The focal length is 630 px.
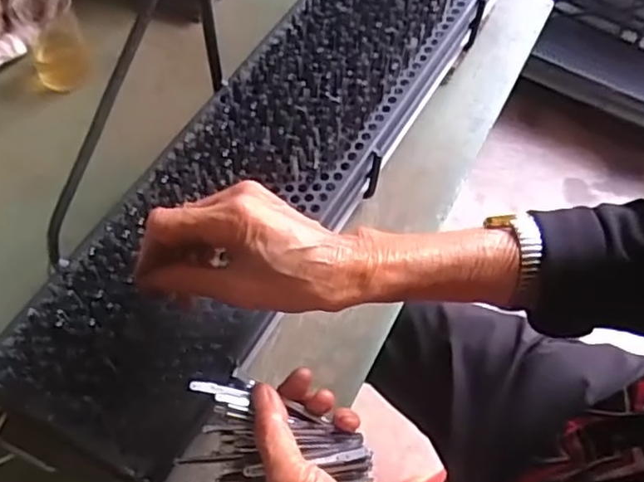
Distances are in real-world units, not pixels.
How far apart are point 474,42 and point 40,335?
506mm

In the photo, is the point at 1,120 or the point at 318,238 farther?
the point at 1,120

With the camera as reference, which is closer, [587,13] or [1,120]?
[1,120]

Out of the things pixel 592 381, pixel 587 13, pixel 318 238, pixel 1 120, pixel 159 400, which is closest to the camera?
pixel 318 238

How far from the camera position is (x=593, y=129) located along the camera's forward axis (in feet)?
4.538

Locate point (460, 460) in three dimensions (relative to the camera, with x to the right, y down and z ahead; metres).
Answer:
(0.117, 0.187, 0.527)

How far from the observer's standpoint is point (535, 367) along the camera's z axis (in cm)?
53.2

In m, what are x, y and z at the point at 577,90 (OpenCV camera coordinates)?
(0.543, -0.317, 1.407)

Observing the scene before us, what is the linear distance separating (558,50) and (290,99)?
110.4 centimetres

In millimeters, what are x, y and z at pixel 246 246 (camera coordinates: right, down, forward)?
(-42, 4, 348)

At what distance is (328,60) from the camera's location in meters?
0.538

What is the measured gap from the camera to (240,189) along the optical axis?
36.1 centimetres

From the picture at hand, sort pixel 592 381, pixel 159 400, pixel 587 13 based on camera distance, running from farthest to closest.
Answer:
pixel 587 13, pixel 592 381, pixel 159 400

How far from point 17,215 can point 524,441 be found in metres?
0.472

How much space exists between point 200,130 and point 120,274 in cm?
14.0

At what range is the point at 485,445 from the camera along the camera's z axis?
20.77 inches

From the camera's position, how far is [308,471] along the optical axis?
1.067 ft

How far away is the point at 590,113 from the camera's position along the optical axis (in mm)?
1390

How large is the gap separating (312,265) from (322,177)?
15.0cm

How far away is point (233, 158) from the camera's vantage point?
0.480 meters

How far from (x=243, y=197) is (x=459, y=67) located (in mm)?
382

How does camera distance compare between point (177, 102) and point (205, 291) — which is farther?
point (177, 102)

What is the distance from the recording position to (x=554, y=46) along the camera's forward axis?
1.433 m
